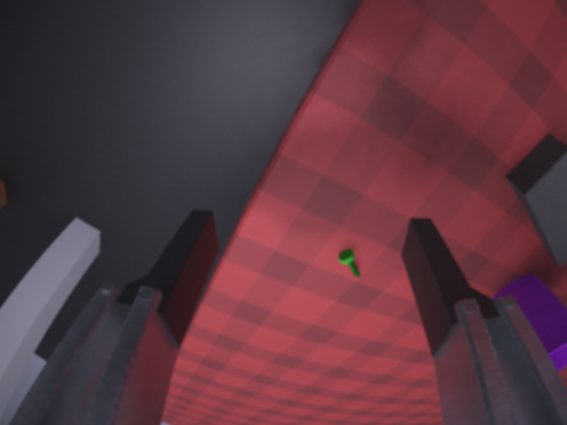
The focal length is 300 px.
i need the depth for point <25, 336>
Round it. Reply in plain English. Point <25, 336> sits about 70 cm away.
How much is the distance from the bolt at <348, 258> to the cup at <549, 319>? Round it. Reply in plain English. Estimated: 16 cm.
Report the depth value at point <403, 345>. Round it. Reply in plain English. That's 24 cm.
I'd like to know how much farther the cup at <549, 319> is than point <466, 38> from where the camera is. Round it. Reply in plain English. Estimated 4 cm.
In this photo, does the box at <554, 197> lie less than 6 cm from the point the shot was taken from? no
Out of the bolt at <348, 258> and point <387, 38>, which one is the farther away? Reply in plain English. The farther one is the bolt at <348, 258>.
